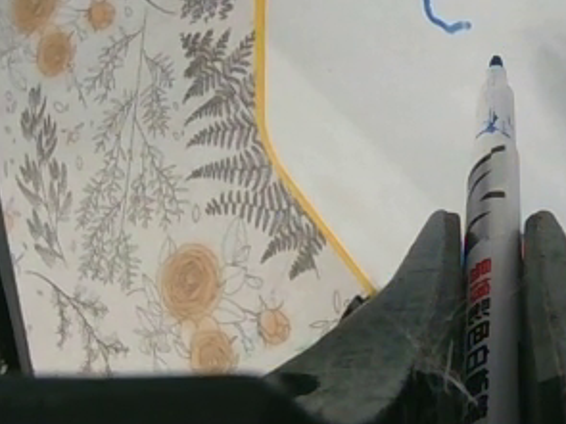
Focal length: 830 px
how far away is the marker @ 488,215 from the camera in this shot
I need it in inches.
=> 5.3 inches
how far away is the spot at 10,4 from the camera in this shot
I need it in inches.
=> 22.4 inches
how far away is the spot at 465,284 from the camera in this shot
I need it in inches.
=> 4.6 inches
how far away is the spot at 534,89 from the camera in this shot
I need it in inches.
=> 7.7 inches
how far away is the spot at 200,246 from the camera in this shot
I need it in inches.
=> 18.3 inches
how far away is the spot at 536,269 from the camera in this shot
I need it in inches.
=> 4.2 inches
